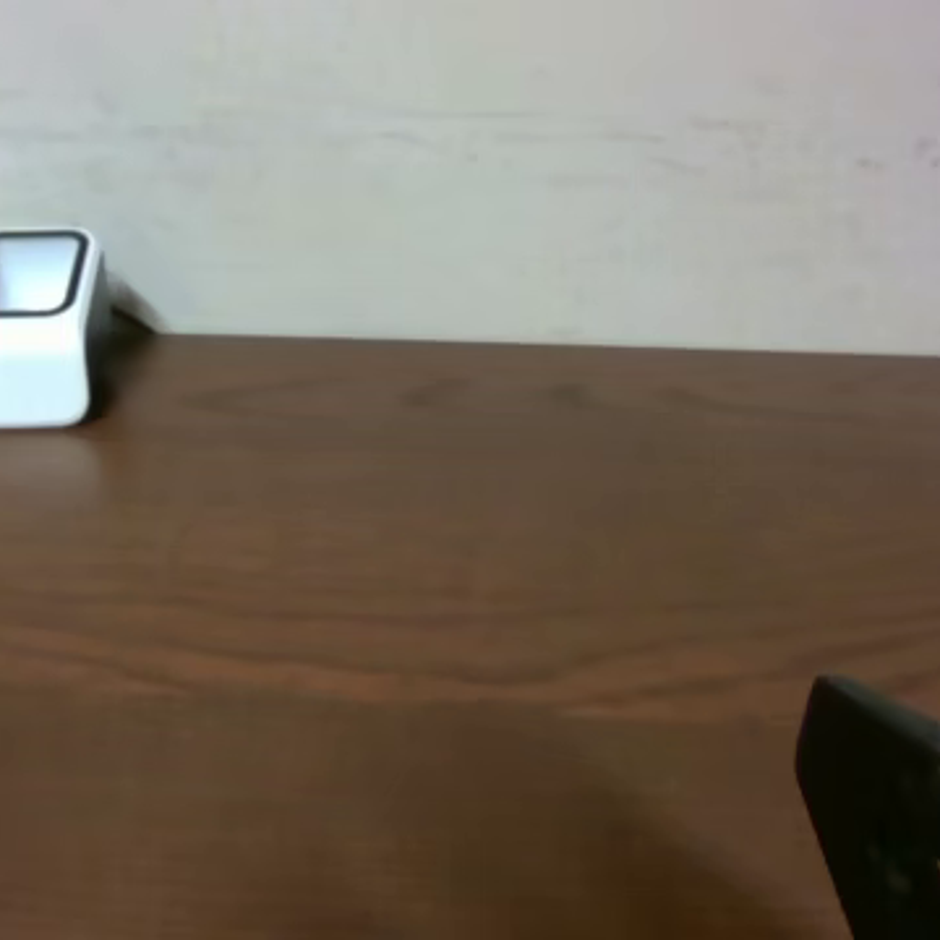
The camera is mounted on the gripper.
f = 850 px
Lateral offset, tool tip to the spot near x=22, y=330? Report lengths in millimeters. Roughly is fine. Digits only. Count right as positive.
-178

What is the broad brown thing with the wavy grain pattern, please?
A wood-grain surface, like a tabletop

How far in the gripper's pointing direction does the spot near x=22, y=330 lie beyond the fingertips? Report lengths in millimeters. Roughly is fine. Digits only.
375

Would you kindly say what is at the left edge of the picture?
It is a white object with rounded corners and a dark-outlined panel, partly cut off by the edge of the picture.

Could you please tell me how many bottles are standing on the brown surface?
There are no bottles on the brown surface.

